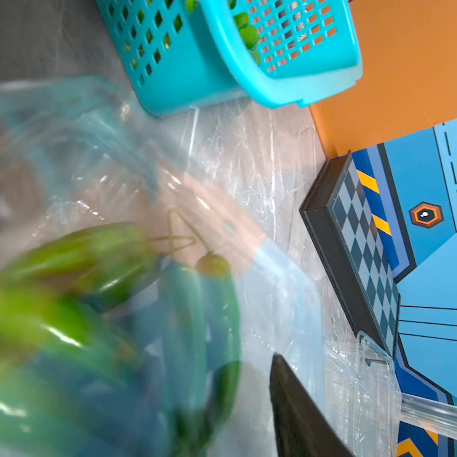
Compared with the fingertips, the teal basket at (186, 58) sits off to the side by 0.7 inches to the left.
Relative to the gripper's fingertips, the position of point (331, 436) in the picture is lower.
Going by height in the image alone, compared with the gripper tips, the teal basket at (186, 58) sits higher.
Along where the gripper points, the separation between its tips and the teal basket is 4.4 inches.
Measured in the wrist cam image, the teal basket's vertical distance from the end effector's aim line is 4.0 inches up.
